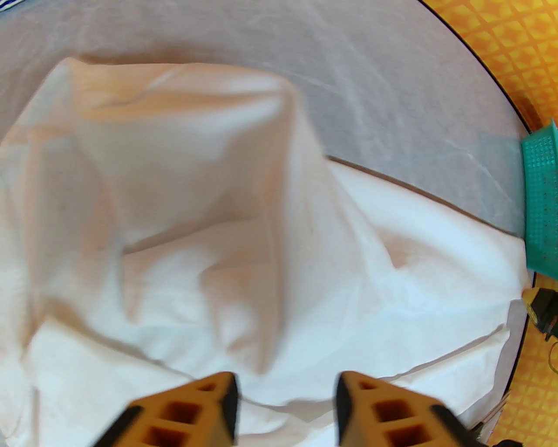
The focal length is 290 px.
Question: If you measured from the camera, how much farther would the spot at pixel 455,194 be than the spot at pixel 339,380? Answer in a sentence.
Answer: Measured from the camera, the spot at pixel 455,194 sits behind the spot at pixel 339,380 by 20.0 cm.

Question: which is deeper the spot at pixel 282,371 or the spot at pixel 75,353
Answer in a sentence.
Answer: Of the spot at pixel 282,371 and the spot at pixel 75,353, the one farther from the camera is the spot at pixel 282,371.

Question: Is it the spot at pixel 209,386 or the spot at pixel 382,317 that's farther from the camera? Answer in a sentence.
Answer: Between the spot at pixel 209,386 and the spot at pixel 382,317, the greater distance from the camera belongs to the spot at pixel 382,317.

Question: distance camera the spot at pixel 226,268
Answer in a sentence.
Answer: From the viewpoint of this photo, the spot at pixel 226,268 is 16.8 cm away.

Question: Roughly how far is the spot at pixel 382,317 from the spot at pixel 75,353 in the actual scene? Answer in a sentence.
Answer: The vector from the spot at pixel 382,317 to the spot at pixel 75,353 has a length of 23.4 cm.

